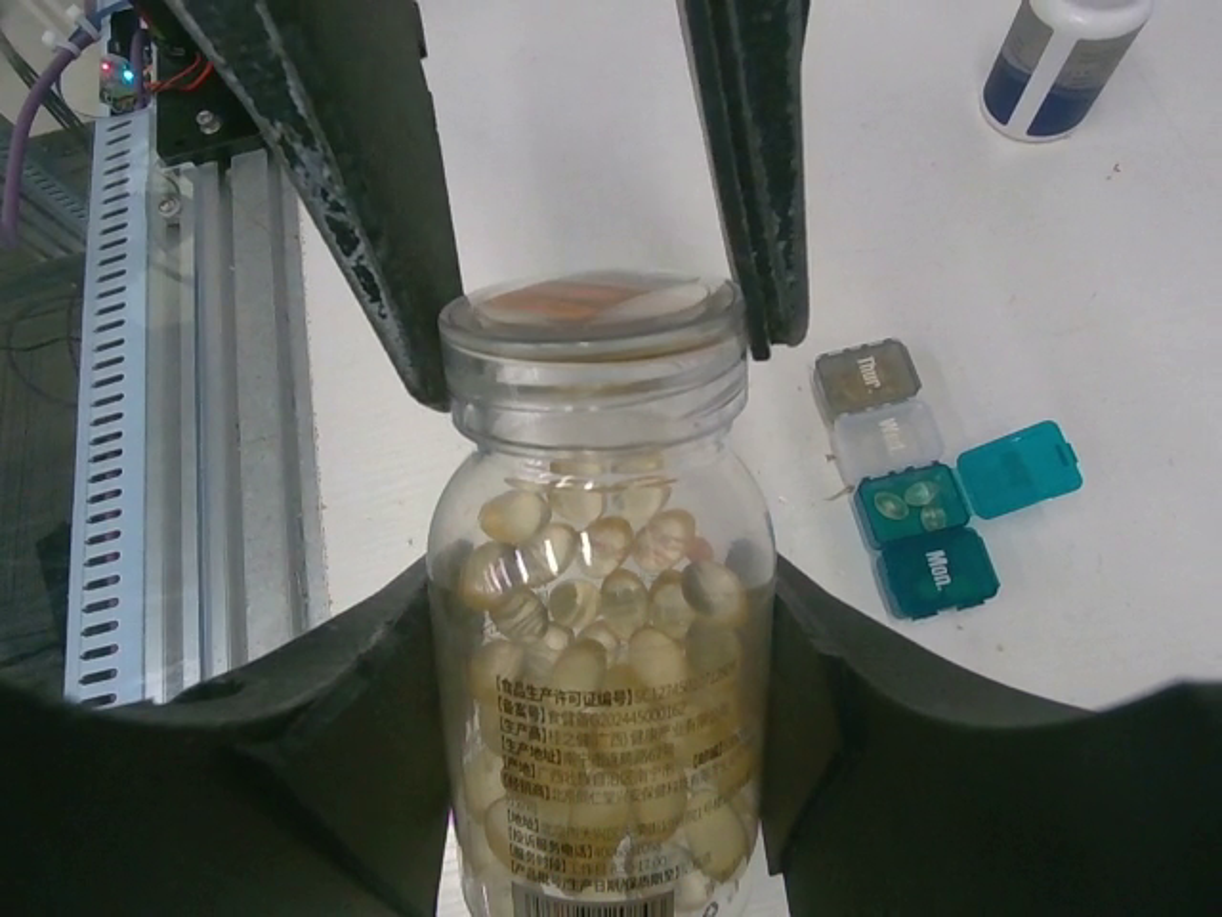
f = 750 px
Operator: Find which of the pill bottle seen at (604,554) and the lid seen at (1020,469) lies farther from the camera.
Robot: lid
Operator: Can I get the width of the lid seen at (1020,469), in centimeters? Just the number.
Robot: 2.7
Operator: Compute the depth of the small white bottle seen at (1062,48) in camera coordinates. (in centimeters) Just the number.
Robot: 32.1
